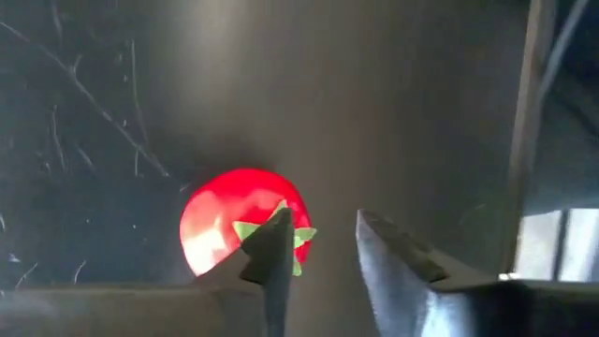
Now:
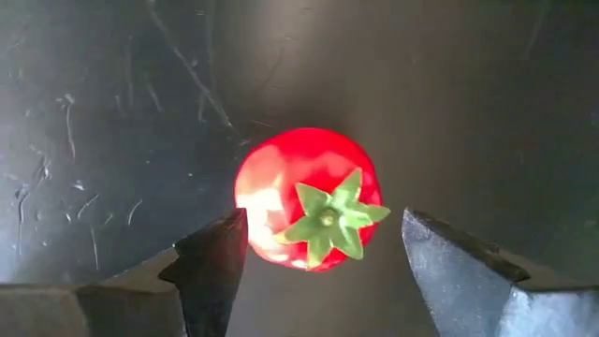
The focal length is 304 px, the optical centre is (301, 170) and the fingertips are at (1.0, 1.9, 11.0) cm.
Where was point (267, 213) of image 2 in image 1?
[212, 252]
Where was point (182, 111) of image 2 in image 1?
[118, 169]
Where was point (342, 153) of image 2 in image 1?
[269, 187]
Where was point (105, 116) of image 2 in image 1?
[36, 185]
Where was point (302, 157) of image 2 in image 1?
[236, 198]
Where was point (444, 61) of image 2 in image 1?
[345, 96]
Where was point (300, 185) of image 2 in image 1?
[237, 223]
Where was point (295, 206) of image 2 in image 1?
[235, 242]
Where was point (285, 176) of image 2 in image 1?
[223, 217]
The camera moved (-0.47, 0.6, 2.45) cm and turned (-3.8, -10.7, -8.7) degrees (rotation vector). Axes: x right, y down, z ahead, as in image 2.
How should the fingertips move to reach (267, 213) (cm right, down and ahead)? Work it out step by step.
In image 1: (212, 252)
Lens distortion: small
Corrected for the turn = (212, 252) rotated by (3.8, 10.7, 8.7) degrees = (263, 219)
Parallax in y = 219 - 213 = 6 px, too small to triangulate
Estimated depth ≈ 11.7 cm
Right of the camera = (x - centre x) · depth / focal length = (267 - 301) · 11.7 / 304 = -1.3 cm
Down from the camera = (y - centre y) · depth / focal length = (213 - 170) · 11.7 / 304 = 1.7 cm
Offset = (right, down, depth) - fingertips = (-1.3, 1.7, 11.7) - (1.0, 1.9, 11.0) = (-2.3, -0.2, 0.7) cm
Would the fingertips close on that exact spot? maybe
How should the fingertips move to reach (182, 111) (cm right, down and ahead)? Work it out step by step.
In image 1: (118, 169)
Lens distortion: small
Corrected for the turn = (118, 169) rotated by (3.8, 10.7, 8.7) degrees = (191, 128)
Parallax in y = 128 - 111 = 17 px
Pixels from centre = 128 - 170 = -42 px
Depth = (focal length · move down - pixels from centre · move ahead) / parallax = (304 · 0.6 - (-42) · 2.45) / 17 = (182.4 - (-102.9)) / 17 = 285.3 / 17 = 16.8 cm
Right of the camera = (x - centre x) · depth / focal length = (182 - 301) · 16.8 / 304 = -6.6 cm
Down from the camera = (y - centre y) · depth / focal length = (111 - 170) · 16.8 / 304 = -3.3 cm
Offset = (right, down, depth) - fingertips = (-6.6, -3.3, 16.8) - (1.0, 1.9, 11.0) = (-7.6, -5.2, 5.8) cm
Would the fingertips close on that exact spot? no
